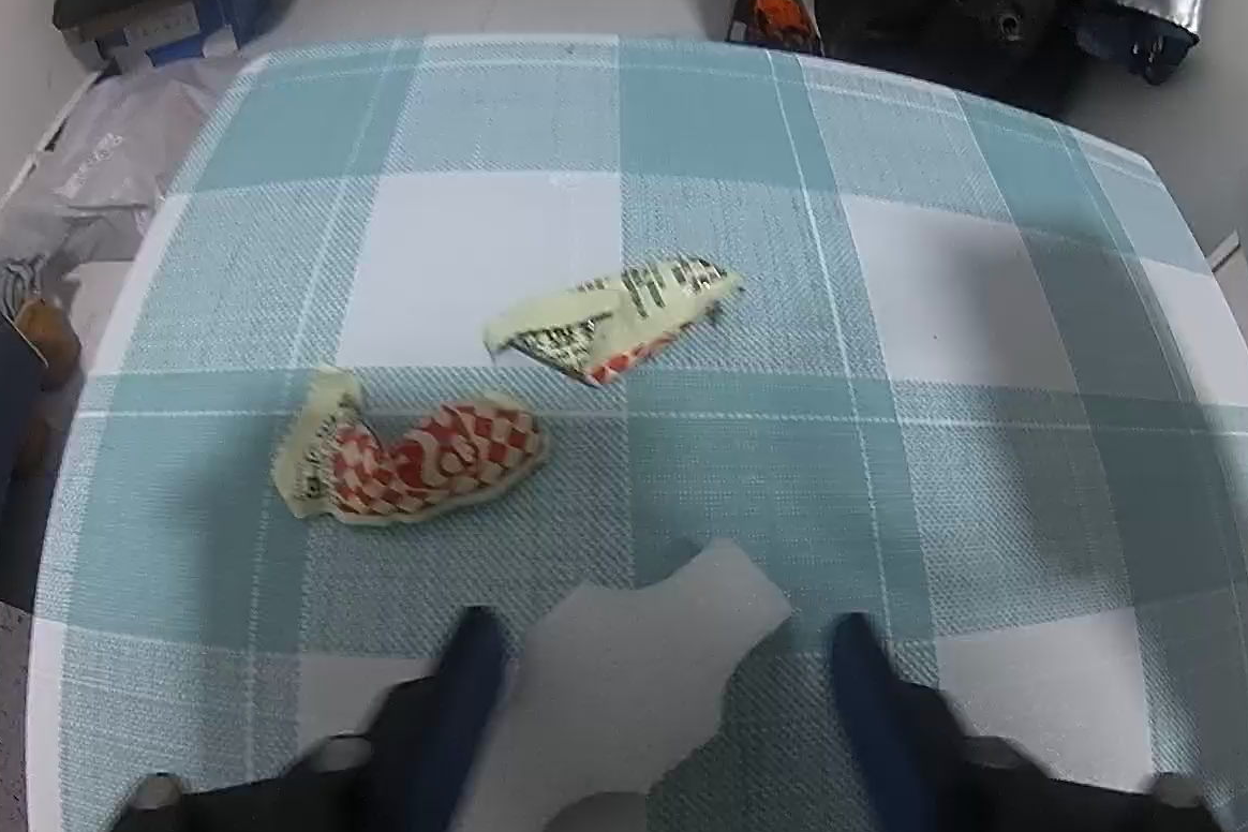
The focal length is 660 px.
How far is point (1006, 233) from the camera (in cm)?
20.3
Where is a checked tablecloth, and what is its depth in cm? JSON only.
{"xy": [878, 216], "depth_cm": 19.5}
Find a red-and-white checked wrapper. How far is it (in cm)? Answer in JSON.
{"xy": [417, 457], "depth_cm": 12.2}
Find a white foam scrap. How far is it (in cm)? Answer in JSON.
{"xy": [632, 677], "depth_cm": 11.4}
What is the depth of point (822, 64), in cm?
22.5
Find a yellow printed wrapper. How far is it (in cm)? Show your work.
Location: (621, 317)
Endpoints: (525, 355), (741, 284)
Apparent size = sqrt((741 - 525)**2 + (355 - 284)**2) = 227 px
Real size ~ 5.4 cm
Depth = focal length * real size / apparent size = 660 * 5.4 / 227 = 15.7 cm
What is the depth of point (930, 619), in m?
0.15
